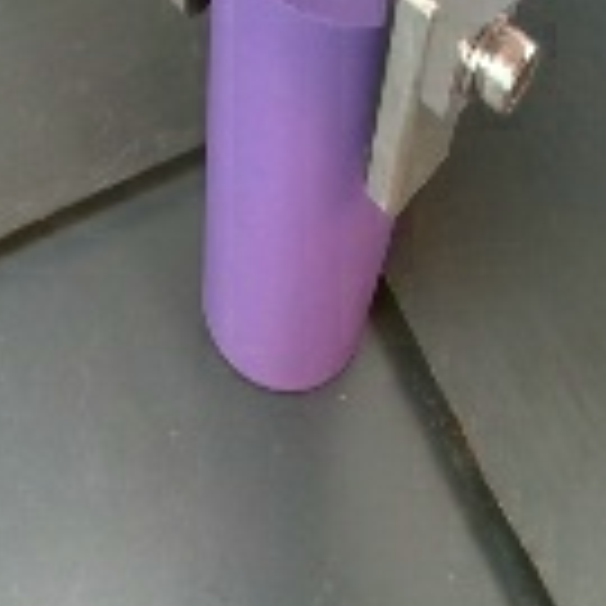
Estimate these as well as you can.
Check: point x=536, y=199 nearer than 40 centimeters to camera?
Yes.
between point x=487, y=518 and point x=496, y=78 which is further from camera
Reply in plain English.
That's point x=487, y=518.
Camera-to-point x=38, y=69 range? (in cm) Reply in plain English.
Its depth is about 19.6 centimeters.
